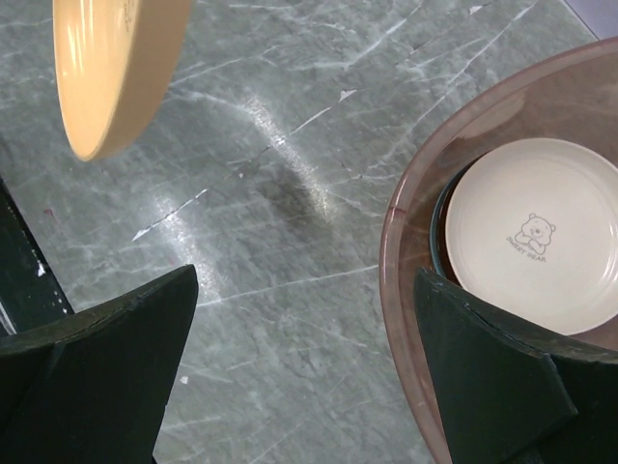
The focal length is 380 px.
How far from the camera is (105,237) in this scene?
45.8 cm

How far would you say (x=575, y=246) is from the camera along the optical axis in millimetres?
387

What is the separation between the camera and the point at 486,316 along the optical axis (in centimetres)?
9.5

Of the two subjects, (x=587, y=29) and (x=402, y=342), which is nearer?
(x=402, y=342)

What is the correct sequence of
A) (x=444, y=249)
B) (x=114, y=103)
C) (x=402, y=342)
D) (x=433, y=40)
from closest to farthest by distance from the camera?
(x=114, y=103) < (x=402, y=342) < (x=444, y=249) < (x=433, y=40)

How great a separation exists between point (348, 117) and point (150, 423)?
0.409 meters

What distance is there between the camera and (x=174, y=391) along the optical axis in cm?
42.7

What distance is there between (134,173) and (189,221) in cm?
9.6

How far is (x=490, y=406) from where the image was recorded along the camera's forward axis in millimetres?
85

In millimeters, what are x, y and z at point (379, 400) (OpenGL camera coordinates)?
(69, -186, -413)

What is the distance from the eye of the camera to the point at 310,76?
47.1 centimetres

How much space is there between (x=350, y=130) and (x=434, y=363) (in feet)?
1.217

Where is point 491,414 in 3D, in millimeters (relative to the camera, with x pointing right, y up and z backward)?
(39, -41, -84)

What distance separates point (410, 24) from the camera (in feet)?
1.552

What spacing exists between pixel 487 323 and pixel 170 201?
1.417ft

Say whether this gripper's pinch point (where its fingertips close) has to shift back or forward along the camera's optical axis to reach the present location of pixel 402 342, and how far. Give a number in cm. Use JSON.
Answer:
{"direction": "forward", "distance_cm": 11.7}

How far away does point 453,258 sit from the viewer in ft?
1.243

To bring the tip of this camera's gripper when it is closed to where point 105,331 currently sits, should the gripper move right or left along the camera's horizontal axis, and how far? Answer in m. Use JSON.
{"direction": "left", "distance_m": 0.044}

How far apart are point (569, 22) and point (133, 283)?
0.616 metres

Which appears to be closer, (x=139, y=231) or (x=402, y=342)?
(x=402, y=342)

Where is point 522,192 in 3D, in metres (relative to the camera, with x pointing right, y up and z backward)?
(0.218, 0.039, -0.397)

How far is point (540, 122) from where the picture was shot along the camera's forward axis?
44.6 centimetres

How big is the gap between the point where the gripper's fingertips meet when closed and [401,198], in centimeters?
15.4

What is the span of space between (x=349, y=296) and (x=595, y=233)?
263mm

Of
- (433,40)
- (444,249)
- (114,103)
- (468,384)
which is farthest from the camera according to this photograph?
(433,40)

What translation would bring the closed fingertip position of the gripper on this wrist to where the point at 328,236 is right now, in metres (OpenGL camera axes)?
(0.020, 0.011, -0.292)

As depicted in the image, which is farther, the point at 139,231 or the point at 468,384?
the point at 139,231
